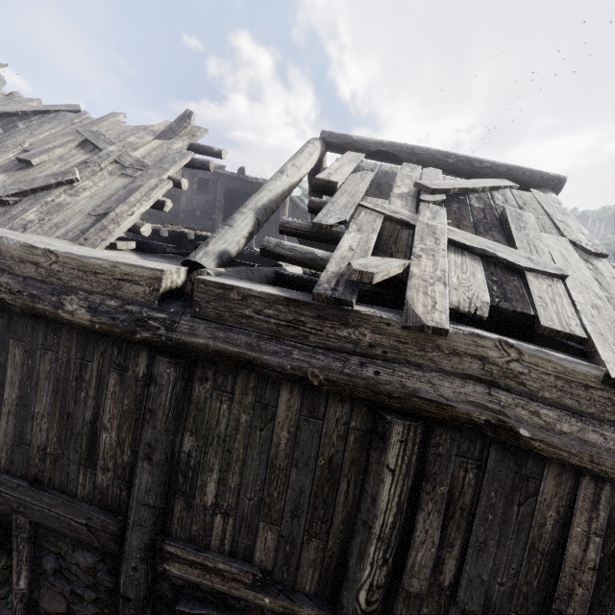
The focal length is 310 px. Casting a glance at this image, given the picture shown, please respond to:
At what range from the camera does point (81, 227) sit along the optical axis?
4.81 meters

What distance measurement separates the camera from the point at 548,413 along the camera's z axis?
8.11 ft

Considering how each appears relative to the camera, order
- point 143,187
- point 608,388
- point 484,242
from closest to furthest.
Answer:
point 608,388 < point 484,242 < point 143,187

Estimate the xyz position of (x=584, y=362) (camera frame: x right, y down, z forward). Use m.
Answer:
(2.18, 0.44, 2.42)

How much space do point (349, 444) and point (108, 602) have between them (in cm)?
363

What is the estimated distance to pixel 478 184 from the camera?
5.33 metres

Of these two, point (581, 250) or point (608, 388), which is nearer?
point (608, 388)

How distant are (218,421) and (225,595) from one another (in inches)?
78.6

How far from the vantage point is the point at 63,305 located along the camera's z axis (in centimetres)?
333

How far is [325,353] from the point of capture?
2.83 metres

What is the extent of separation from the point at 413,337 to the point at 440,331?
23cm

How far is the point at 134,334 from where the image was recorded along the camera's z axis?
321cm

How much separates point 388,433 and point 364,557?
1.24 meters

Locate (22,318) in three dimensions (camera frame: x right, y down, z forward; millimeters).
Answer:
(-3346, 130, 3611)

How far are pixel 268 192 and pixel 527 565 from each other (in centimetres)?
533

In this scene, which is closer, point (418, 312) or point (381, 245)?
point (418, 312)

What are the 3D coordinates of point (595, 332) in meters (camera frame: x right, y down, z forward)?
(2.53, 0.22, 2.70)

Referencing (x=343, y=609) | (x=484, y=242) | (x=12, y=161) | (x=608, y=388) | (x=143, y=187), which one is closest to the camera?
(x=608, y=388)

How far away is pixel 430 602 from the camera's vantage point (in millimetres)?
2896

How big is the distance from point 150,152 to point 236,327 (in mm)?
5576

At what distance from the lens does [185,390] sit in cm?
324

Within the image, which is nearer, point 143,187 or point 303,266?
point 303,266

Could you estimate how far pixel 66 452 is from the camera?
362 cm
